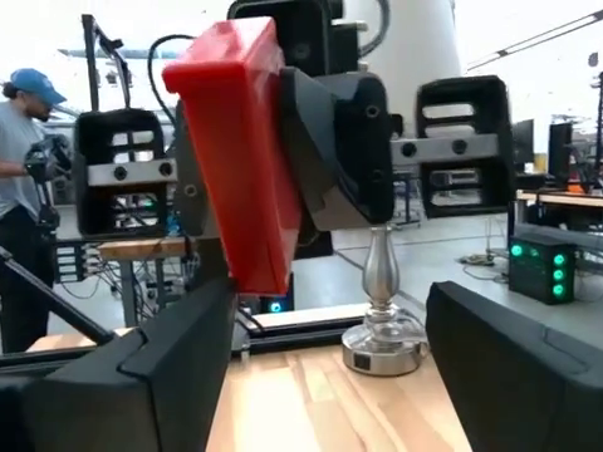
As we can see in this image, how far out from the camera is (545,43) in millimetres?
4561

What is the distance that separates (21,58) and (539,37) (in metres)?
5.55

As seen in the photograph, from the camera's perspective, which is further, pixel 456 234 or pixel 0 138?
pixel 456 234

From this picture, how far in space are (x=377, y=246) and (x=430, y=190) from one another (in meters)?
0.47

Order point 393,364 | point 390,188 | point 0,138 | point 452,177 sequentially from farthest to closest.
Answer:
point 0,138 > point 393,364 > point 452,177 > point 390,188

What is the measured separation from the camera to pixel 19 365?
644 millimetres

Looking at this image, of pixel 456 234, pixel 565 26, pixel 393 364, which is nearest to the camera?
pixel 393 364

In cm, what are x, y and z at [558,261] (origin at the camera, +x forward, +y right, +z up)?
(319.0, 199.6, -27.9)

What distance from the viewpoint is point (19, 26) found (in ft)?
13.21

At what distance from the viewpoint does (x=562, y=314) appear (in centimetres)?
302.8

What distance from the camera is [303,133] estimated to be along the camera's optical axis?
0.11 m

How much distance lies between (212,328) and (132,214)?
0.400 ft

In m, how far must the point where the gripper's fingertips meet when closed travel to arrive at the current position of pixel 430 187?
0.09

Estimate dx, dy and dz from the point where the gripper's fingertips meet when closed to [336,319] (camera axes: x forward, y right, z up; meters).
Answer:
(0.686, 0.058, -0.164)

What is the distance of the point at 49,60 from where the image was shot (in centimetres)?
411.6

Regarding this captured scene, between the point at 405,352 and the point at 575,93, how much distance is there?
5068 millimetres

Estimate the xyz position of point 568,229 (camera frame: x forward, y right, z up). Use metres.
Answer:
(3.443, 2.240, -0.027)

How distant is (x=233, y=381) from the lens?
24.05 inches

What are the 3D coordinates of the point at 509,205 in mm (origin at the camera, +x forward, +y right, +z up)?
(176, 89, 9)

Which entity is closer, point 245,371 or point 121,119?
point 121,119

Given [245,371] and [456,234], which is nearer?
[245,371]

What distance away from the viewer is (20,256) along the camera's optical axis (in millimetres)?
1745

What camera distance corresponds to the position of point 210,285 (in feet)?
0.32

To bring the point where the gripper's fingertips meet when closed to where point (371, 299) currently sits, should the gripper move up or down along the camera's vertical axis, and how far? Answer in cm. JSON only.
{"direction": "down", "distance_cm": 10.0}

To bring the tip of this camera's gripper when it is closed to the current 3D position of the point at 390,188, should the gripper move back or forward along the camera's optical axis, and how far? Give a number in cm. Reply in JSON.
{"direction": "forward", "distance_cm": 4.5}

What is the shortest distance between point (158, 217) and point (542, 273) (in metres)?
3.69

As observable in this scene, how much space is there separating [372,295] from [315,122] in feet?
1.85
